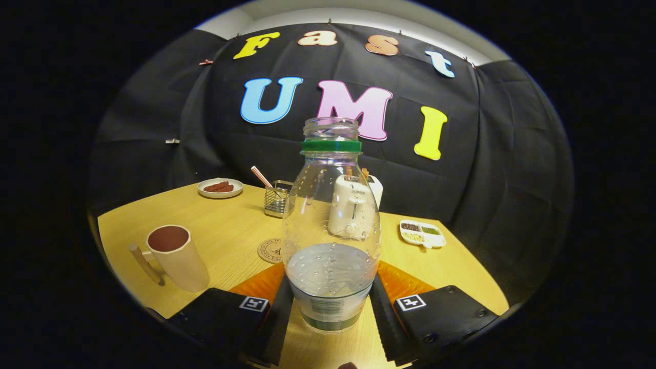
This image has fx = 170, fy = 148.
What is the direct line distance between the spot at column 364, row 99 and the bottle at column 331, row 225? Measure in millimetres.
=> Around 731 mm
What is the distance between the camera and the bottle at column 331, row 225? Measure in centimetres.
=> Around 8.4 cm
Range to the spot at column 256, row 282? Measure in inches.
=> Around 3.6 in
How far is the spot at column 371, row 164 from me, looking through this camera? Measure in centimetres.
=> Around 69.1 cm
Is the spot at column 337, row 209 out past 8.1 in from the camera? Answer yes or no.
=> No
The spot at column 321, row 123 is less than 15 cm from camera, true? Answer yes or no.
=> Yes
